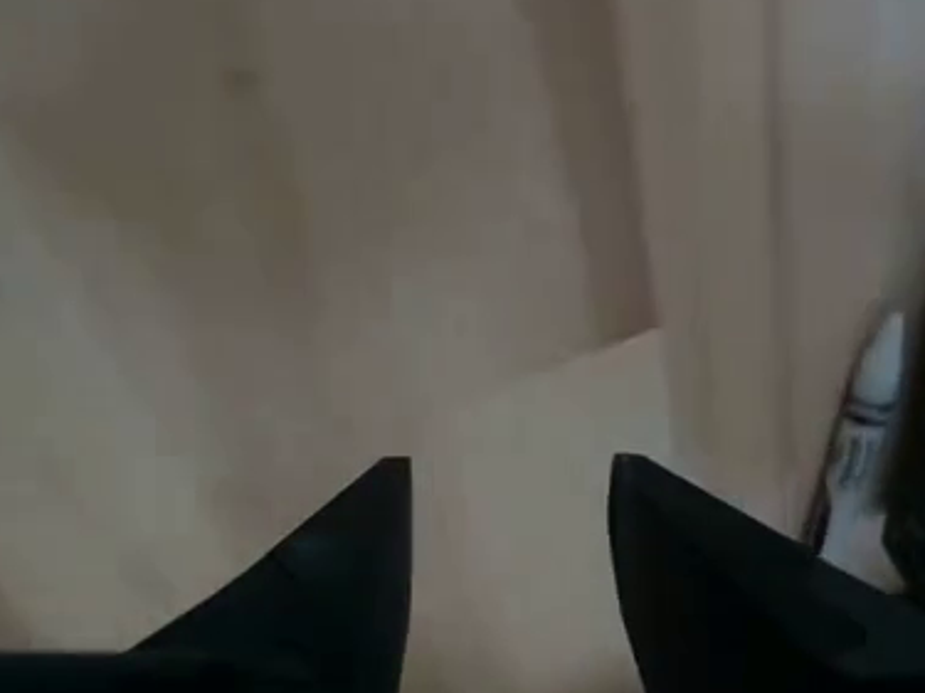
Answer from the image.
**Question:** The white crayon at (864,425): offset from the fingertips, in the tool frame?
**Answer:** 8.6 cm right, 2.3 cm down, 6.8 cm forward

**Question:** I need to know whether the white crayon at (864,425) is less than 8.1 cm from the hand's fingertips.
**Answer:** no

